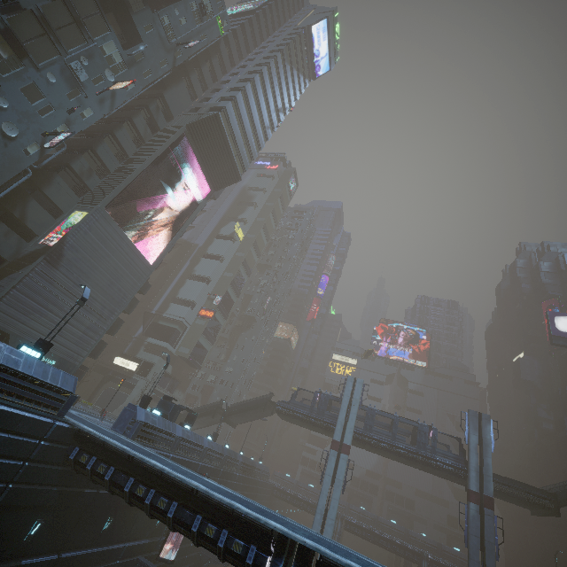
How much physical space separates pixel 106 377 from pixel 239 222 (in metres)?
40.3

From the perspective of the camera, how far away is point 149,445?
71.6 ft

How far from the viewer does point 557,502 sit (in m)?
27.5

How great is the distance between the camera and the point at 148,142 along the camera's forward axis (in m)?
32.7

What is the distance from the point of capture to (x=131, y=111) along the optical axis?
104ft

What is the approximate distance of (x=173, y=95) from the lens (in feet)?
115

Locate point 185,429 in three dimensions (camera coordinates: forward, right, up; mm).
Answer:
(26859, -9275, -13807)

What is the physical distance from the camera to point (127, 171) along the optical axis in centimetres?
2911

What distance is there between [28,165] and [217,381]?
53.7m

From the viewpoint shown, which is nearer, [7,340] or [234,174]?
[7,340]

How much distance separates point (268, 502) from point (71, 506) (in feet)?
157

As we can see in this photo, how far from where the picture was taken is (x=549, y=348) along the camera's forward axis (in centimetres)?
7281

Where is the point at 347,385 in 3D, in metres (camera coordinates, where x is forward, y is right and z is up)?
(37.12, 8.41, -13.40)

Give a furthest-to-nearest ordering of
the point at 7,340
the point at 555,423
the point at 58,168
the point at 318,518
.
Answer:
the point at 555,423 > the point at 318,518 > the point at 58,168 > the point at 7,340

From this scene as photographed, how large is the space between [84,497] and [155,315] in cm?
4021

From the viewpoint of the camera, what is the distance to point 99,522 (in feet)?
60.5

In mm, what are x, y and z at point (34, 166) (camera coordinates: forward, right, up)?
(22375, -19613, 9195)

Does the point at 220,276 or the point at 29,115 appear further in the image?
the point at 220,276

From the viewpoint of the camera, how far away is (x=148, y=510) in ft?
42.8

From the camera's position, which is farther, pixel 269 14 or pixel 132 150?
pixel 269 14

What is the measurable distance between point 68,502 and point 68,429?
15.1 feet

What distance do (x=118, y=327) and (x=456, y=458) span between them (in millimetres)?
41231

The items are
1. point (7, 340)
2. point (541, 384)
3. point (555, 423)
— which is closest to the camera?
point (7, 340)
